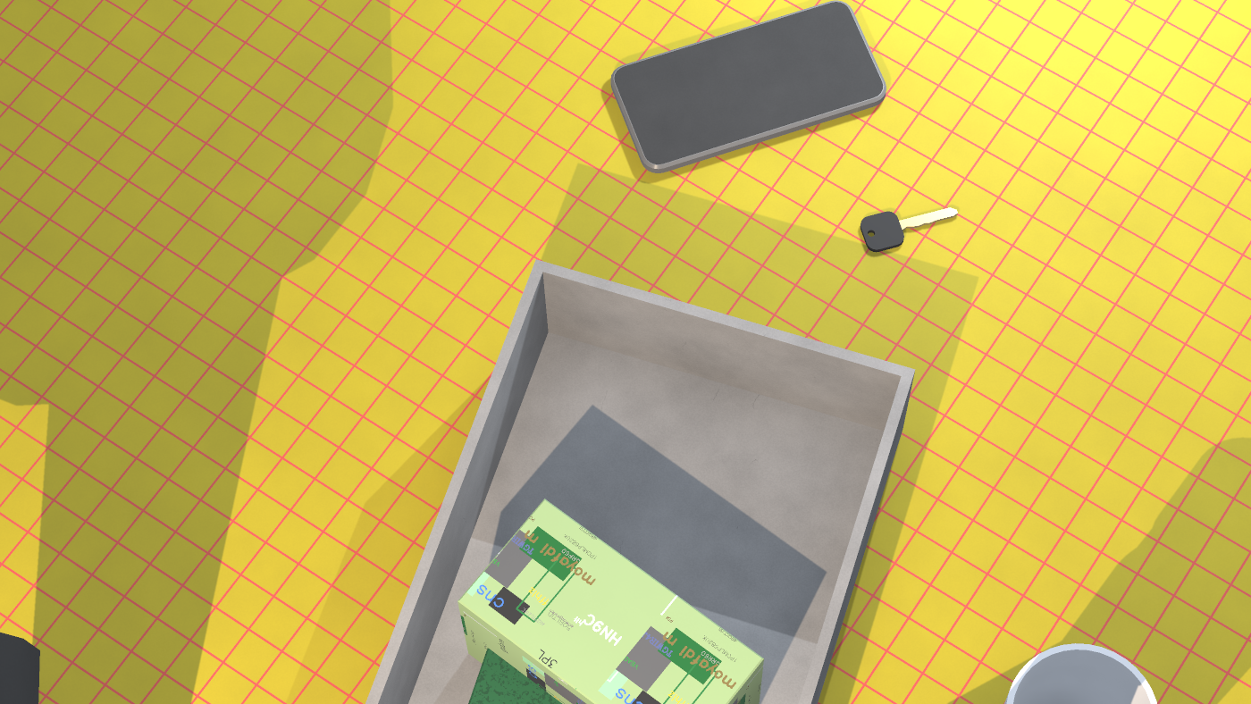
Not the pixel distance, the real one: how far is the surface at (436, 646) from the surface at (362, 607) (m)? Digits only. 0.04
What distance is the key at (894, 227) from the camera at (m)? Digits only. 1.45
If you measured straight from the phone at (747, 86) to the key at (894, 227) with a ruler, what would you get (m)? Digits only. 0.12
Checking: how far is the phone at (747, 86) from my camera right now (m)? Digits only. 1.48
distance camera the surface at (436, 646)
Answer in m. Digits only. 1.35
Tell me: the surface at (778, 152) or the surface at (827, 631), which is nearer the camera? surface at (827, 631)
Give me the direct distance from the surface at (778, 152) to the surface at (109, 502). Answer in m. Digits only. 0.41
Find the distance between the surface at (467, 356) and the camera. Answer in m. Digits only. 1.42
